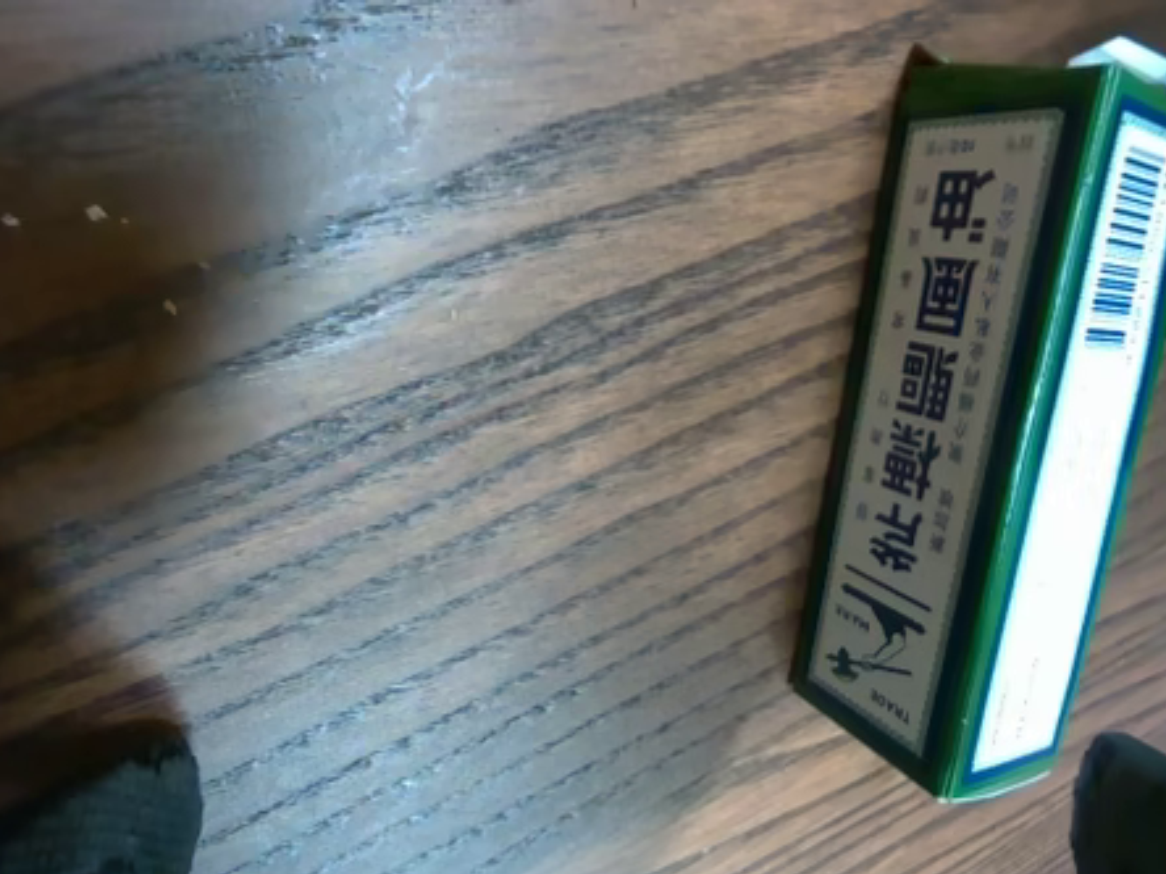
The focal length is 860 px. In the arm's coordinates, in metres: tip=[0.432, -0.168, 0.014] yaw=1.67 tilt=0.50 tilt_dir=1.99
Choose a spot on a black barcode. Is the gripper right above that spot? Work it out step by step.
Black barcode: at (1133, 187)
Where the gripper would land: (529, 674)
Error right in the picture ≈ 0.066 m
Error up in the picture ≈ 0.064 m
Picture right, in the arm's axes = (cos(yaw), sin(yaw)) = (cos(1.67), sin(1.67)) = (-0.099, 0.995)
Picture up, in the arm's axes = (-sin(yaw), cos(yaw)) = (-0.995, -0.099)
Move = error right * picture right + error up * picture up = 0.066 * (-0.099, 0.995) + 0.064 * (-0.995, -0.099) = (-0.070, 0.059) m
Target = tip + move = (0.432, -0.168) + (-0.070, 0.059) = (0.362, -0.109) m
Distance to move = sqrt((-0.070)^2 + 0.059^2) = 0.092 m
Lined up (within 0.02 m)? 0.092 >= 0.02, so no
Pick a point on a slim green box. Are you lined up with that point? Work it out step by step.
Slim green box: at (1046, 158)
Where the gripper would land: (529, 674)
Error right in the picture ≈ 0.056 m
Error up in the picture ≈ 0.068 m
Picture right, in the arm's axes = (cos(yaw), sin(yaw)) = (cos(1.67), sin(1.67)) = (-0.099, 0.995)
Picture up, in the arm's axes = (-sin(yaw), cos(yaw)) = (-0.995, -0.099)
Move = error right * picture right + error up * picture up = 0.056 * (-0.099, 0.995) + 0.068 * (-0.995, -0.099) = (-0.073, 0.049) m
Target = tip + move = (0.432, -0.168) + (-0.073, 0.049) = (0.359, -0.119) m
Distance to move = sqrt((-0.073)^2 + 0.049^2) = 0.088 m
Lined up (within 0.02 m)? 0.088 >= 0.02, so no
